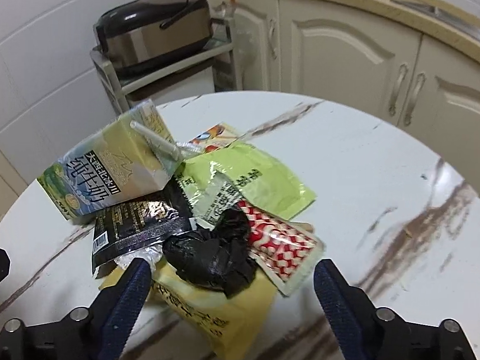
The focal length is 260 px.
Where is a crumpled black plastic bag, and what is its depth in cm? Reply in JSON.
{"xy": [217, 256], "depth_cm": 13.3}
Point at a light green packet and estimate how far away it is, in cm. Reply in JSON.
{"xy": [262, 181], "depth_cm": 17.8}
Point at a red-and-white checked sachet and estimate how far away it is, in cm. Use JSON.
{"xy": [282, 244], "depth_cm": 14.7}
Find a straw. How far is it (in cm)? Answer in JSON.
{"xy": [156, 142], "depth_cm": 14.3}
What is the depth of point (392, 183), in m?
0.190
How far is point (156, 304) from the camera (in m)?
0.154
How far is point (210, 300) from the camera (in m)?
0.140
